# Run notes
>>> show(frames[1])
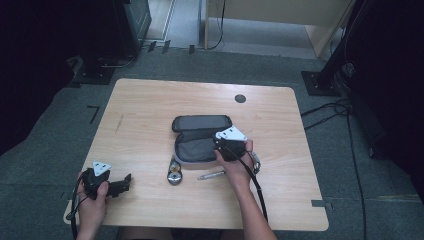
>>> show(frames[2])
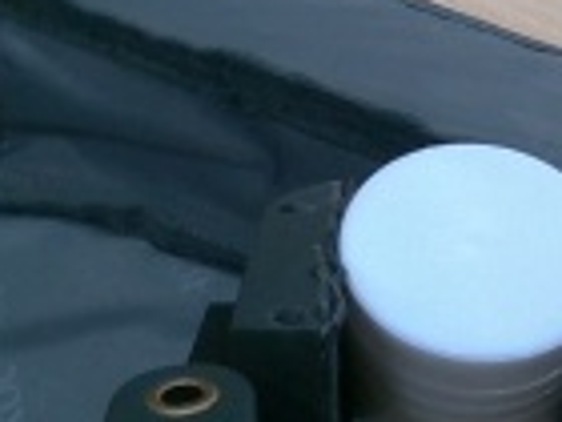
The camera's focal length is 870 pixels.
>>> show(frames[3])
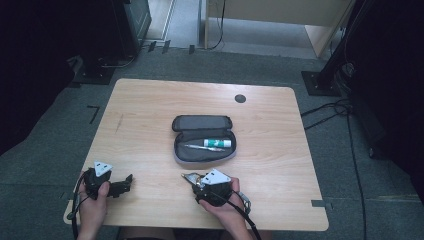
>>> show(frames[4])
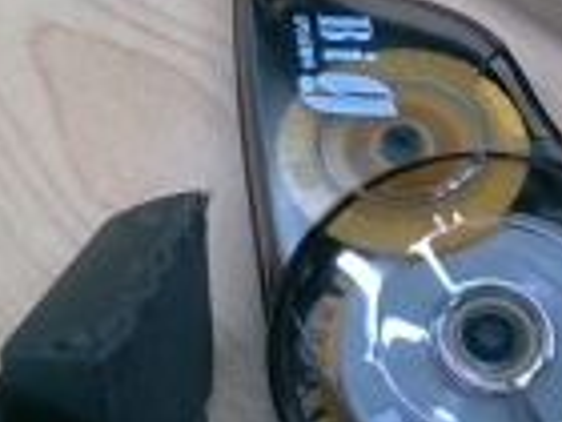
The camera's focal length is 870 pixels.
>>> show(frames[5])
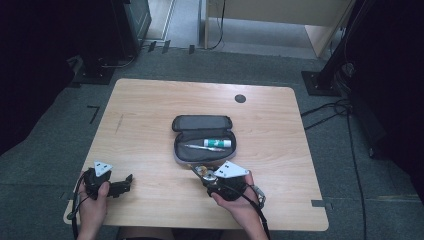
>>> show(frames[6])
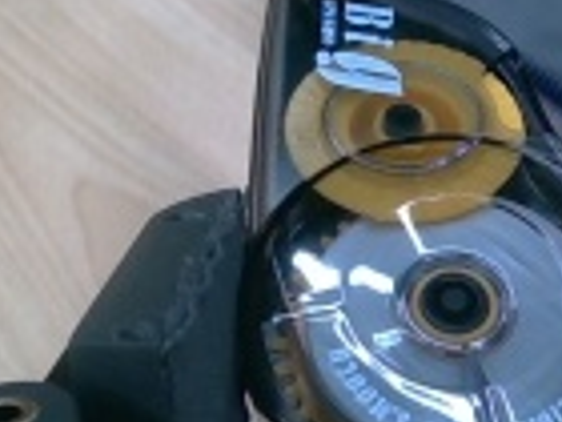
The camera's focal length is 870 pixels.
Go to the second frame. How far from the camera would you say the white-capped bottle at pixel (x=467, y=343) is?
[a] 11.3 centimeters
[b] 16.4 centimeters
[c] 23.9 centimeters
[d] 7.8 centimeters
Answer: d
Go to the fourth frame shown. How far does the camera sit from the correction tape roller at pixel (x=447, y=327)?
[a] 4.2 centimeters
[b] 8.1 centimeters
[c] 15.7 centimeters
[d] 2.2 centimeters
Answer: b
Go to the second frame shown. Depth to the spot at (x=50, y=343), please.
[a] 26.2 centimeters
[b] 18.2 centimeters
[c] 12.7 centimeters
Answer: b
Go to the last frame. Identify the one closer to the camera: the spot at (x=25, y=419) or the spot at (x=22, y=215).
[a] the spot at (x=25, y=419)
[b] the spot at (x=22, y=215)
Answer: a
